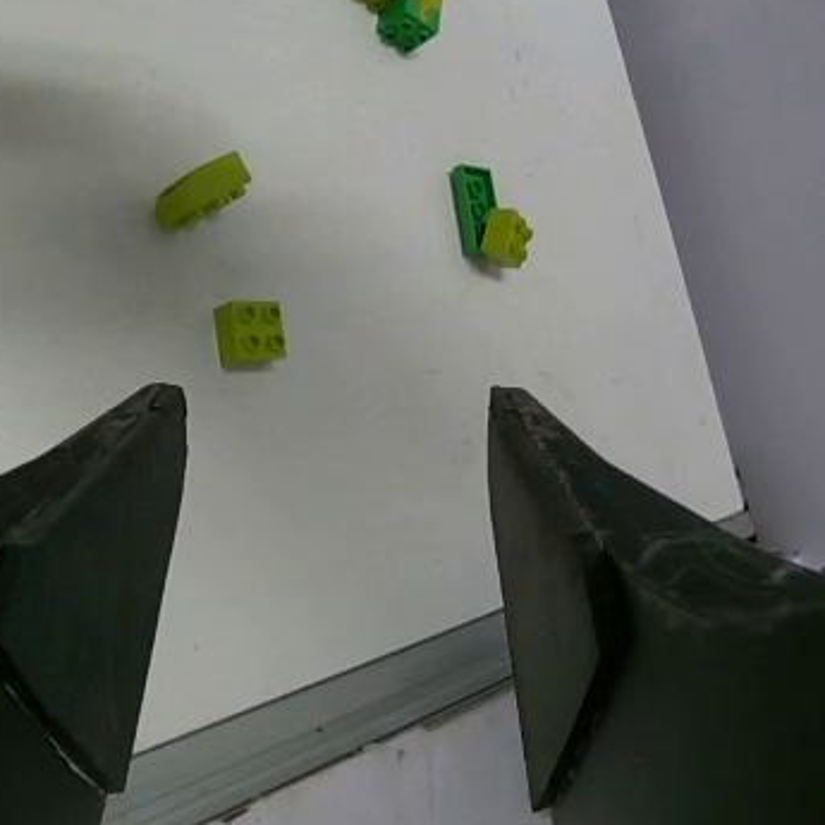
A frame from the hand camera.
Looking at the image, the yellow-green lego located at (218,182) is positioned relative to the green lego located at (249,326) in this vertical direction: up.
Horizontal direction the yellow-green lego located at (218,182) must be moved in the image to align with the gripper: right.
From the jaws, the green lego located at (249,326) is off to the left as seen in the photo.
